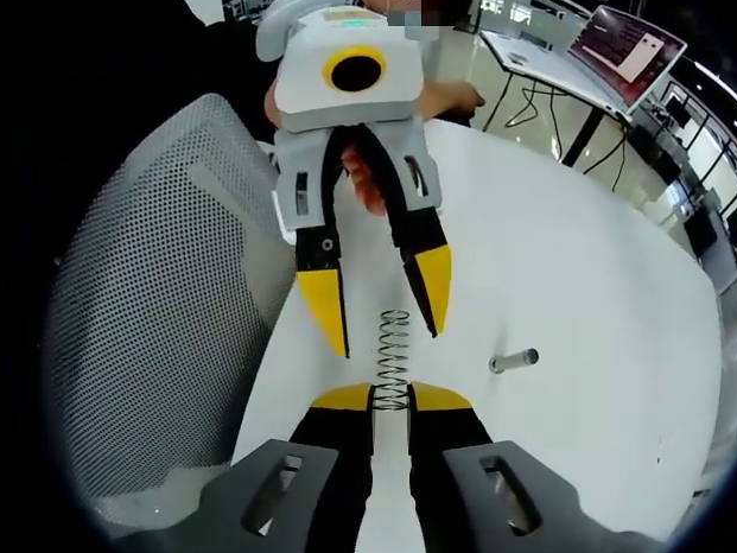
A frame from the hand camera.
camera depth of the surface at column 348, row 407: 8.8 centimetres.
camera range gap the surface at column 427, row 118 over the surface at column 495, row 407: 16.3 centimetres.
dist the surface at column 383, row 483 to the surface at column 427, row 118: 46.7 centimetres.
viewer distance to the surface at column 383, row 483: 15.1 centimetres.
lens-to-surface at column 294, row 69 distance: 8.1 centimetres.
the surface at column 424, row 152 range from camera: 13.0 centimetres.
